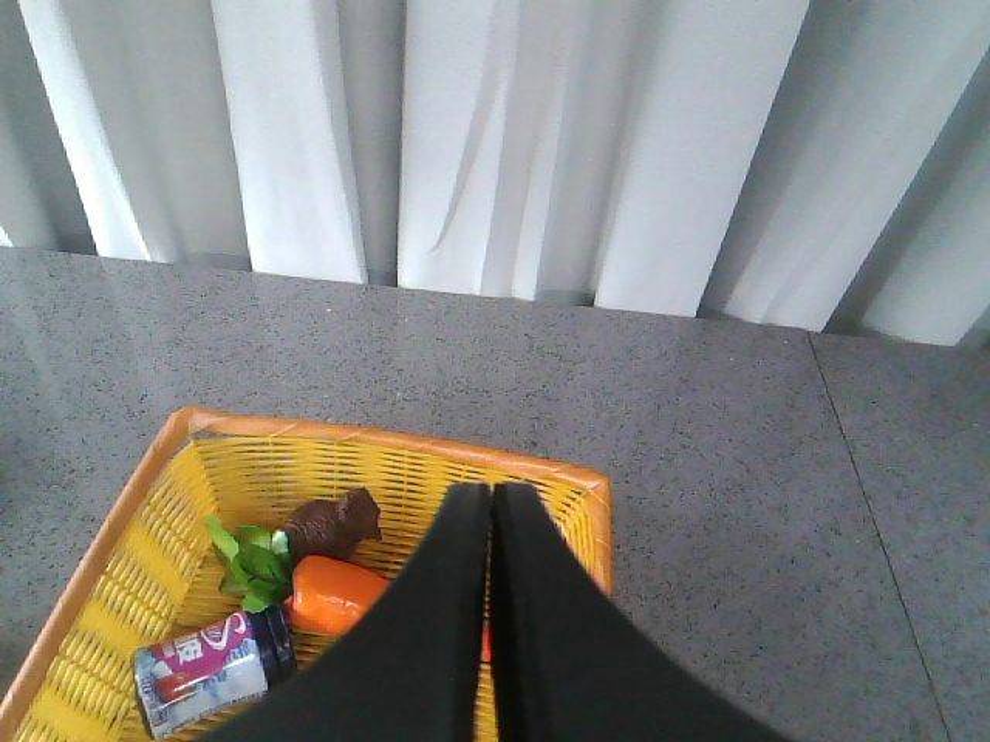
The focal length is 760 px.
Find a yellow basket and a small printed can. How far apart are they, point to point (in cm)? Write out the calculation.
Yellow basket: pixel (143, 588), depth ≈ 44.1 cm
Small printed can: pixel (191, 676), depth ≈ 40.1 cm
Offset in the image plane ≈ 5.5 cm
Depth offset = 44.1 - 40.1 = 4.0 cm
Distance = √(offset in the image plane² + depth offset²) = √(5.5² + 4.0²) = 6.8 cm
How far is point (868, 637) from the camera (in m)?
0.51
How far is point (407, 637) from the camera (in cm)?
7.2
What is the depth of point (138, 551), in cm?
44.1
